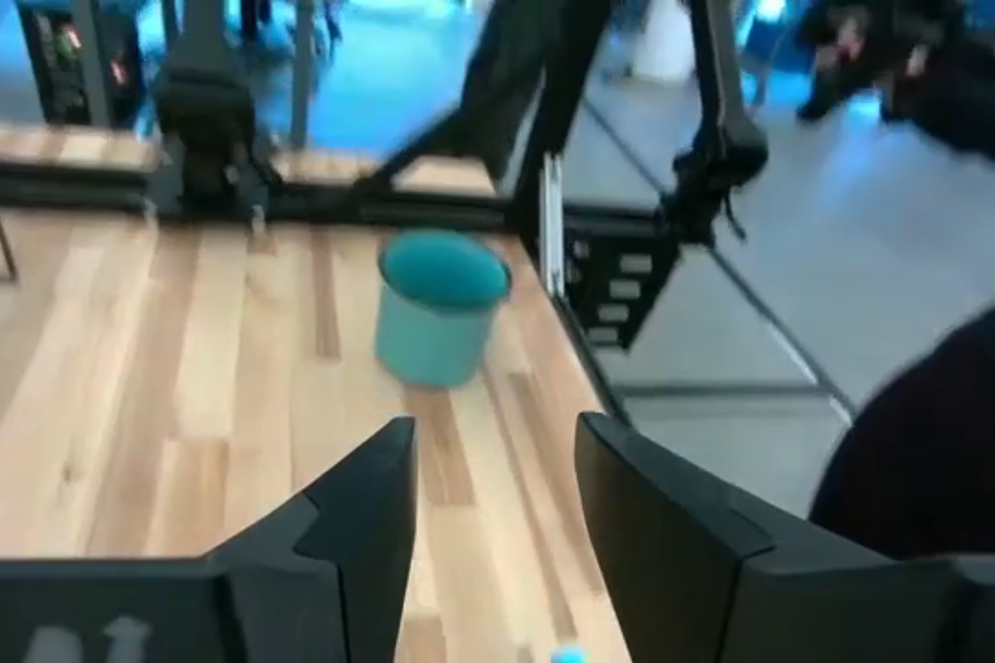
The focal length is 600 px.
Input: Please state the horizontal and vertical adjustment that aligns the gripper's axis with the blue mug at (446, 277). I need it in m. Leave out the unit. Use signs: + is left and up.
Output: 0.005, -0.075
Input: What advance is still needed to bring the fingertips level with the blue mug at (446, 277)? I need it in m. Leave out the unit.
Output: 0.421
